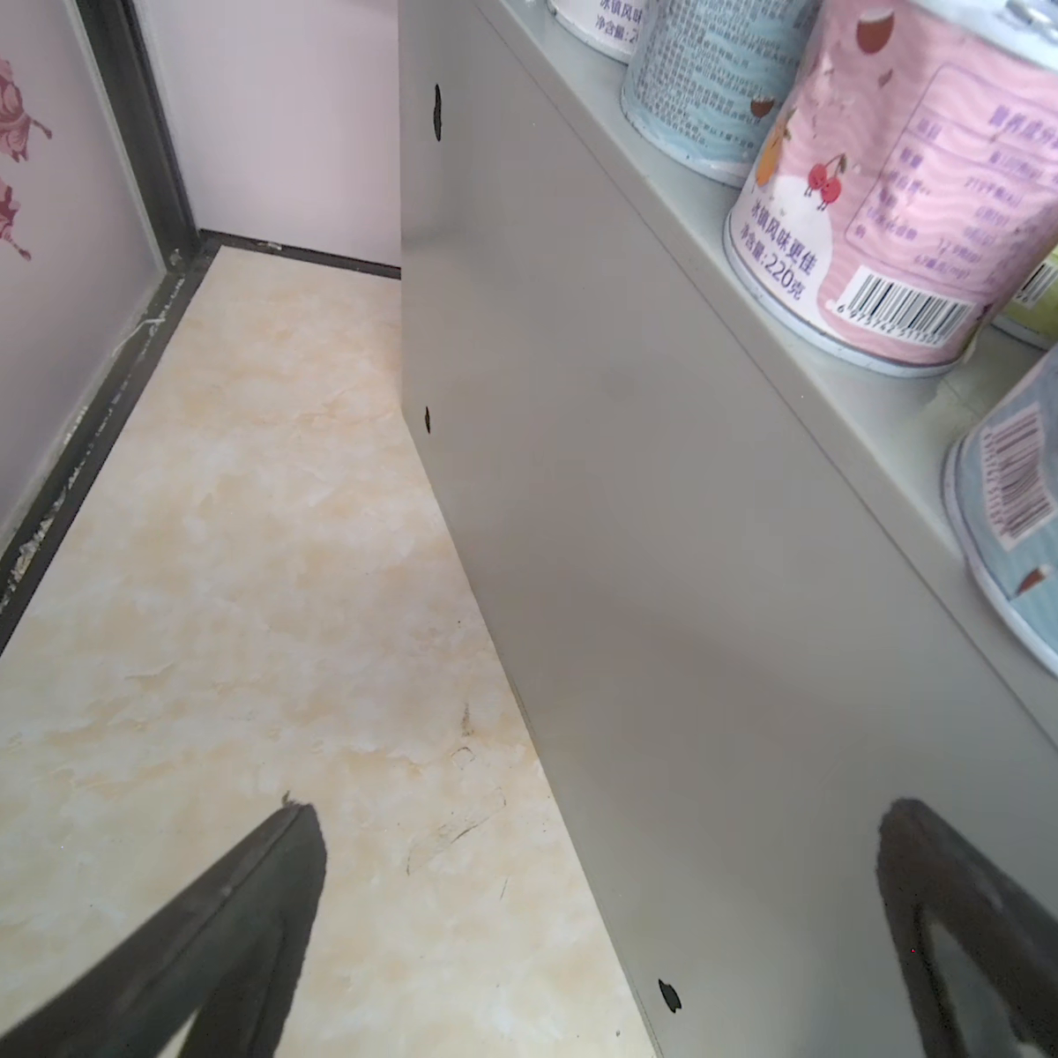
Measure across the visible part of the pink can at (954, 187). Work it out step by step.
Real size ~ 6.5 cm
Edge pixels: (791, 93), (1054, 245)
Size in pixels = sqrt((1054 - 791)**2 + (245 - 93)**2) = 304 px
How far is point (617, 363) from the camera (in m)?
0.207
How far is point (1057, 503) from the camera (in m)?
0.101
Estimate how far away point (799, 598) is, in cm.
15.5
